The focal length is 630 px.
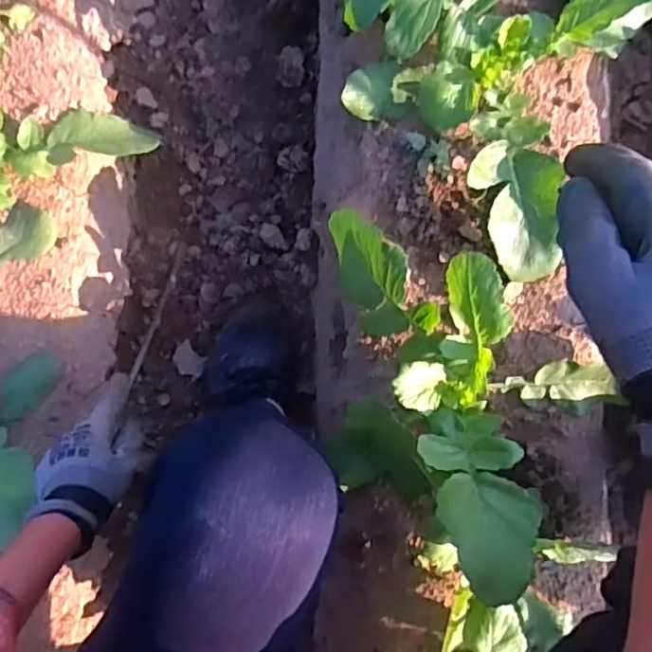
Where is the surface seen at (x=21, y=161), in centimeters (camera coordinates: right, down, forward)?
(-30.2, -16.3, 62.7)

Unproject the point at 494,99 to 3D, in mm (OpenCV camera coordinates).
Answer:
(146, -197, 548)

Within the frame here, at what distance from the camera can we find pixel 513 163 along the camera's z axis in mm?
554

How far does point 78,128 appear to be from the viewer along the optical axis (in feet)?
2.11

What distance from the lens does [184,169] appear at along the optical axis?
2.370ft

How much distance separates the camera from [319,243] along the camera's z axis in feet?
2.26

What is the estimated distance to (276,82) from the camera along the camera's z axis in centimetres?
71.1

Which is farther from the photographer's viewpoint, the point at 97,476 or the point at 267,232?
the point at 267,232

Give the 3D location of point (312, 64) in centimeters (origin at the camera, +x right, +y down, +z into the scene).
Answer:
(-1.5, -29.0, 70.1)

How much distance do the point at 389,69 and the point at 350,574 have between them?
472 mm

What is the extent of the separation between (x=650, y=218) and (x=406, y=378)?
269mm

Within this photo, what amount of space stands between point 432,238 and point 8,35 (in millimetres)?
472

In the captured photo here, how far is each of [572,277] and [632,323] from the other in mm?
39

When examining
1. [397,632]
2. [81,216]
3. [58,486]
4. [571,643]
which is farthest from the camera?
[81,216]

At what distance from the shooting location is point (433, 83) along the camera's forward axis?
0.55m

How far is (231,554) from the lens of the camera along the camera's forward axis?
28.3cm

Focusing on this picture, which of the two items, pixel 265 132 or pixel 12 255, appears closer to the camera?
pixel 12 255

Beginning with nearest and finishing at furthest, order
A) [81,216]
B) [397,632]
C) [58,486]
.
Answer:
[58,486]
[397,632]
[81,216]

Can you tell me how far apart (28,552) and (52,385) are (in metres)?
0.22

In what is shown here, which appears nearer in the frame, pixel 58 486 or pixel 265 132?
pixel 58 486

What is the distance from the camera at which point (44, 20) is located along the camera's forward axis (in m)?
0.64

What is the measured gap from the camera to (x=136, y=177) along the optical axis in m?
0.71
